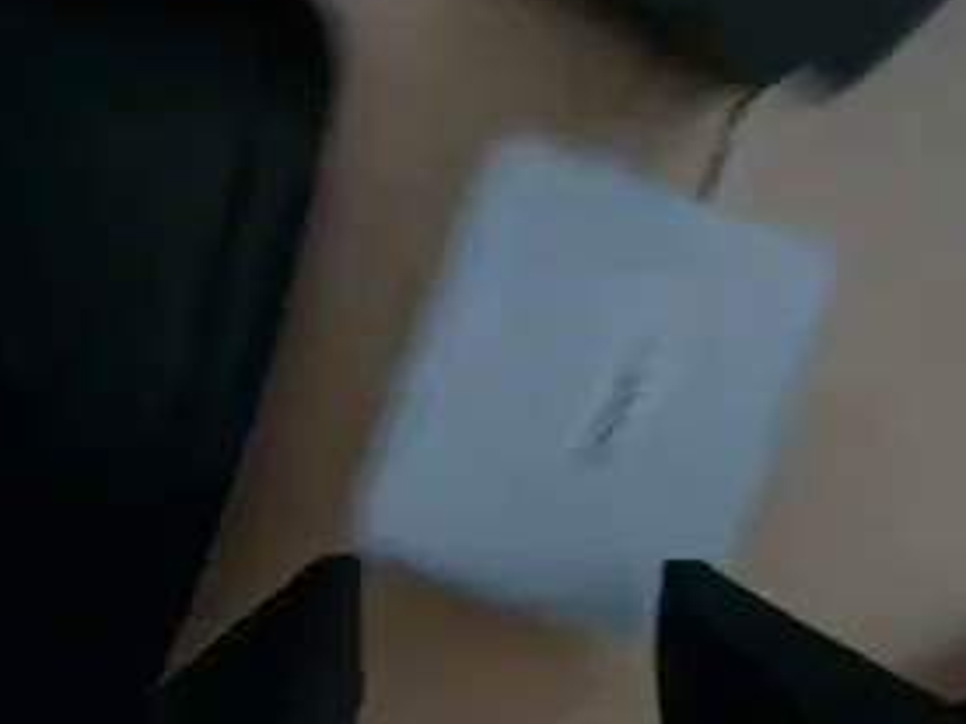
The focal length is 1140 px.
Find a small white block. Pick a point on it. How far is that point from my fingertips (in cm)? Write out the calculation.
Where the fingertips would meet: at (509, 604), depth ≈ 10.9 cm
Small white block: at (600, 389), depth ≈ 14.0 cm
Forward = object depth - fingertip depth = 14.0 - 10.9 = 3.1 cm
Right of the fingertips ≈ 1.4 cm
Down from the fingertips ≈ -2.1 cm
Straight-line distance = √(forward² + right² + down²) = √(3.1² + 1.4² + (-2.1)²) = 4.0 cm
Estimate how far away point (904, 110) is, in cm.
14.4
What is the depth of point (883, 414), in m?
0.146
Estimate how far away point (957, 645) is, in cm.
14.8
